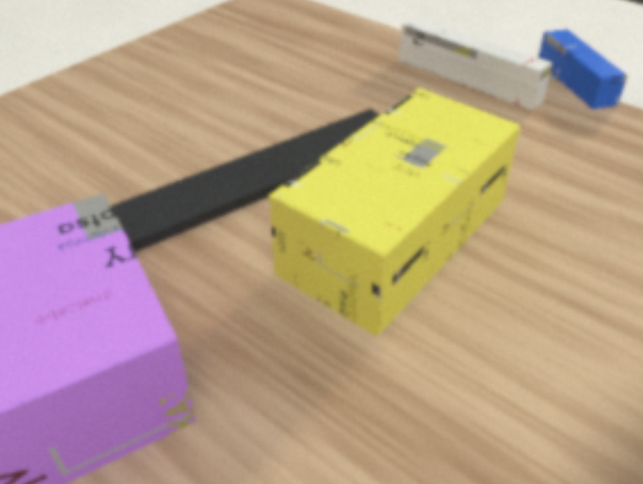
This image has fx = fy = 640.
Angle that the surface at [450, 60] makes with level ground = 90°
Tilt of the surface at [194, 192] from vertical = 90°
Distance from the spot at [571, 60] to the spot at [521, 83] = 41mm
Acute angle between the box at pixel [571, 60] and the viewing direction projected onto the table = 15°
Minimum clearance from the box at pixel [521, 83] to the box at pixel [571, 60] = 23mm
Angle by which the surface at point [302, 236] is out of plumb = 0°
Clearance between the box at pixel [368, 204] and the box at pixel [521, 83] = 84mm
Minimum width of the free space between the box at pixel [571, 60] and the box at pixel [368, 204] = 107mm
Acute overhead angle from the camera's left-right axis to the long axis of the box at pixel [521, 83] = 41°
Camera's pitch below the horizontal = 43°
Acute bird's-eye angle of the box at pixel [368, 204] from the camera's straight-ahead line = 39°
